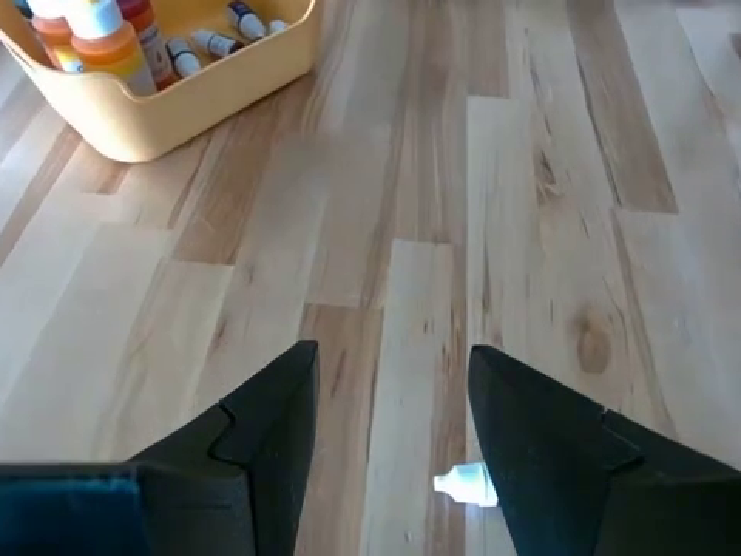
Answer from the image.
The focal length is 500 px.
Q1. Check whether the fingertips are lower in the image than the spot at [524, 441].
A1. No

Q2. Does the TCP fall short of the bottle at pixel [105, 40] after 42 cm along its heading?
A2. No

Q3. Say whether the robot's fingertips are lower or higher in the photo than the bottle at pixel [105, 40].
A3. Lower

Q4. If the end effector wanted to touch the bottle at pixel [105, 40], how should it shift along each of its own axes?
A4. Left 0.149 m; up 0.087 m; forward 0.202 m

